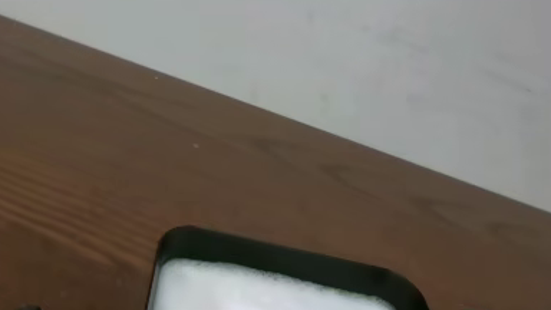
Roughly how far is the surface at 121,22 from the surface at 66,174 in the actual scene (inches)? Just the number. 10.9
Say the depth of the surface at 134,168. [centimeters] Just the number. 40.4
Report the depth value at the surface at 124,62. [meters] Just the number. 0.584
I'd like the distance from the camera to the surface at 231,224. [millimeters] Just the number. 387
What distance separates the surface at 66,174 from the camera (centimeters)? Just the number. 36.7
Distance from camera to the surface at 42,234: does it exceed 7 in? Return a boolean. true
